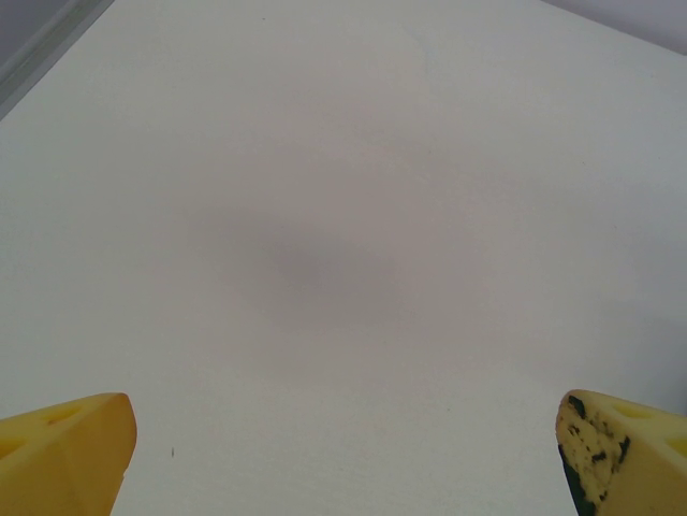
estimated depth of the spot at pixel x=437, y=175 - 0.320 m
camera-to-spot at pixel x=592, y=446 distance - 0.081 m
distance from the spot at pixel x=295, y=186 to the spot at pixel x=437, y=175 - 0.108 m
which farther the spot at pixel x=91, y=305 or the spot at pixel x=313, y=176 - the spot at pixel x=313, y=176
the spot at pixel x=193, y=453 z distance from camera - 0.224 m
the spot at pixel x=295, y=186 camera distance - 0.297 m
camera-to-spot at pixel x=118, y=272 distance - 0.255 m
